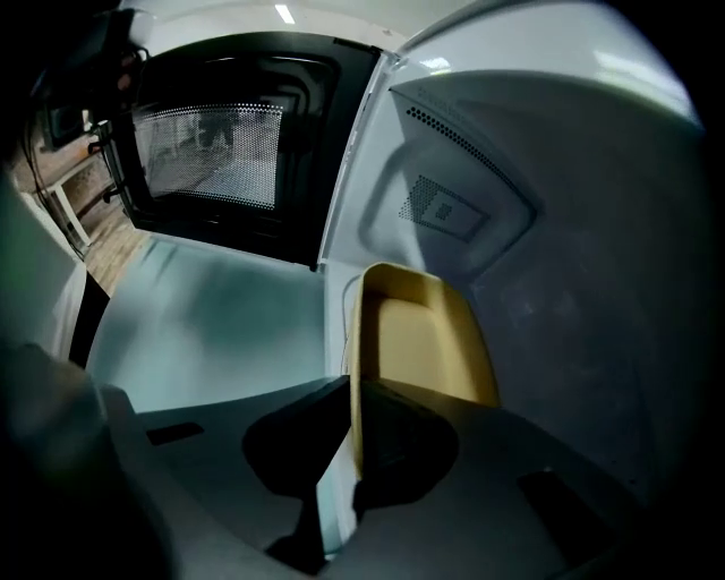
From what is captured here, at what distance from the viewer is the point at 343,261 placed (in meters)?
0.222

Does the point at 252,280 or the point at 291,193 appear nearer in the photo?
the point at 291,193

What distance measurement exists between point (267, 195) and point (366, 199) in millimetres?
108

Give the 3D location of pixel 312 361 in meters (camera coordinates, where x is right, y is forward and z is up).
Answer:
(-0.056, 0.185, -0.080)

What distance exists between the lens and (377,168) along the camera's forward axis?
127mm

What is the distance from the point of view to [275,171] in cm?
13.6

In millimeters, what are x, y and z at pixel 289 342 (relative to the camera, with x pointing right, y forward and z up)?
(-84, 189, -59)

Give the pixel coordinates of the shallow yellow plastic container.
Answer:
(426,339)

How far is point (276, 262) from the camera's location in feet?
0.745

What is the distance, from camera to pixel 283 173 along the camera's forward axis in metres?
0.139

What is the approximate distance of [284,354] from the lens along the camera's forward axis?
0.596ft

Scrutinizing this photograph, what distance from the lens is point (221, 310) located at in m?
0.176

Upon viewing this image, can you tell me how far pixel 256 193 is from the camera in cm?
15.6

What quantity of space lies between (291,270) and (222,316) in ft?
0.356

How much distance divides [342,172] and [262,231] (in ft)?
0.422

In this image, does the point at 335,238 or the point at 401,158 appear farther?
the point at 335,238

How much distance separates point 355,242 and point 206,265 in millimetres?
210

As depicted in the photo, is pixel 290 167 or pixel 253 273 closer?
pixel 290 167
